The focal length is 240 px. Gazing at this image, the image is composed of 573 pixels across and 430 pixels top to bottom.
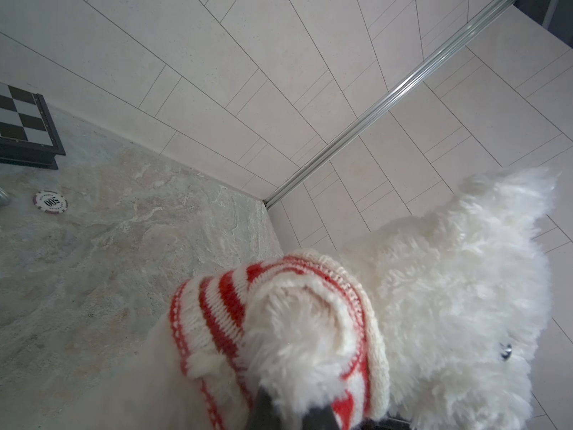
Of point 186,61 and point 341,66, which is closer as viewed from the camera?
point 186,61

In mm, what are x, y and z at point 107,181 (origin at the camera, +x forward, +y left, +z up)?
(491, 359, 61)

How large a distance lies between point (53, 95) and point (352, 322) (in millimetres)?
687

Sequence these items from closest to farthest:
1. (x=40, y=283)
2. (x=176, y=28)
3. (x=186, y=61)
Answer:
(x=40, y=283) < (x=176, y=28) < (x=186, y=61)

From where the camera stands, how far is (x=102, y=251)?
408 millimetres

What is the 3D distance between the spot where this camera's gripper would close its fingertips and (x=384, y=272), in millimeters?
57

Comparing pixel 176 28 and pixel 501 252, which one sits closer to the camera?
pixel 501 252

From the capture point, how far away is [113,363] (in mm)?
332

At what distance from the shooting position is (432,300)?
0.339 ft

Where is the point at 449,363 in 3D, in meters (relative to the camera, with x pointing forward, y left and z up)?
(0.102, -0.073, -0.062)

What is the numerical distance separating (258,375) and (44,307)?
1.301 ft

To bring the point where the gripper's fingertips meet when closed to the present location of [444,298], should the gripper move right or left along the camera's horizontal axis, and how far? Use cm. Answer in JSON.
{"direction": "right", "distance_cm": 7.0}

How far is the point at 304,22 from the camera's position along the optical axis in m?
0.57

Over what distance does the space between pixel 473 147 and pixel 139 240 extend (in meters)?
0.87

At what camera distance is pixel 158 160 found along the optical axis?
643 mm

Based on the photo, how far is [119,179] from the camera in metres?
0.52

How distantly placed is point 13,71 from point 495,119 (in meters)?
1.08

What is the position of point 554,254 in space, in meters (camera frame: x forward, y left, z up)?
(0.546, -0.626, -0.087)

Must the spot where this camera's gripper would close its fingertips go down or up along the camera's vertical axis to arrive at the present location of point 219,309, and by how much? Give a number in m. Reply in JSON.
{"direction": "up", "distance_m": 0.021}

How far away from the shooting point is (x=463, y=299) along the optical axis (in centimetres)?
10.5

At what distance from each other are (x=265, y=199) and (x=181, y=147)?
417mm

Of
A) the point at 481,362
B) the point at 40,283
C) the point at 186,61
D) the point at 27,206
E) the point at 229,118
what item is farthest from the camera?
the point at 229,118

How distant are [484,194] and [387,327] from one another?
76 mm

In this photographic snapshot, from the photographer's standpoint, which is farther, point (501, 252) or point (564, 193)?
point (564, 193)

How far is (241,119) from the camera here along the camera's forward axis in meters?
0.70

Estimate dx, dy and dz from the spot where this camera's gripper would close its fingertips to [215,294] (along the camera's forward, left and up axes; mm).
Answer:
(9, 31, 25)

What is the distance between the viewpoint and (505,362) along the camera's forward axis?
105mm
